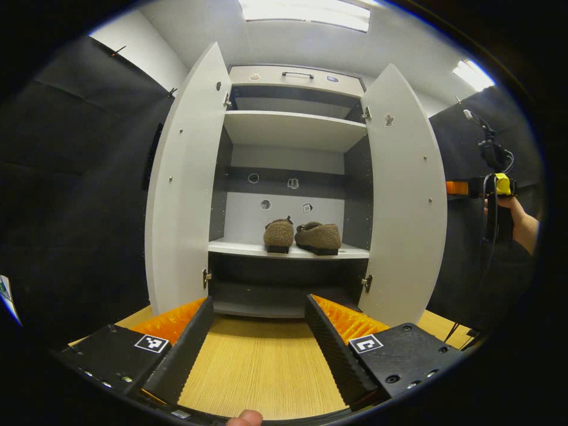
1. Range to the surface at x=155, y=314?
19.3 cm.
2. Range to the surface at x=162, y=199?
22.7 cm.
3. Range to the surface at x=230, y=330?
48.5 cm.
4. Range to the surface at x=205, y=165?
40.0 cm.
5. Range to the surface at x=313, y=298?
14.3 cm.
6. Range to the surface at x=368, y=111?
48.2 cm.
